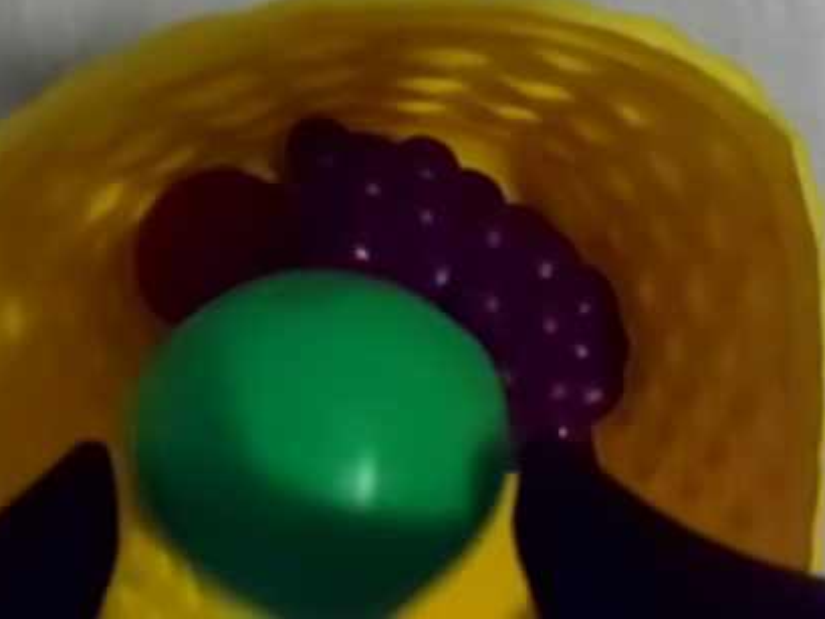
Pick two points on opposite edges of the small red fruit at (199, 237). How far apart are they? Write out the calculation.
True span ~ 4.9 cm
Edges: (138, 274), (280, 190)
Span in pixels = sqrt((280 - 138)**2 + (274 - 190)**2) = 165 px
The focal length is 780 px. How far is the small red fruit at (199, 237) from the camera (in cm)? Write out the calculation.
Distance = focal length * true span / span in pixels = 780 * 4.9 / 165 = 23.2 cm
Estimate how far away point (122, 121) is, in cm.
18.4
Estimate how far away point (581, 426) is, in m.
0.218
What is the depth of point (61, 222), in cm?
20.3
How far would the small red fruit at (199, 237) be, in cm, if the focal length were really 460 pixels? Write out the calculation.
Distance = focal length * true span / span in pixels = 460 * 4.9 / 165 = 13.7 cm
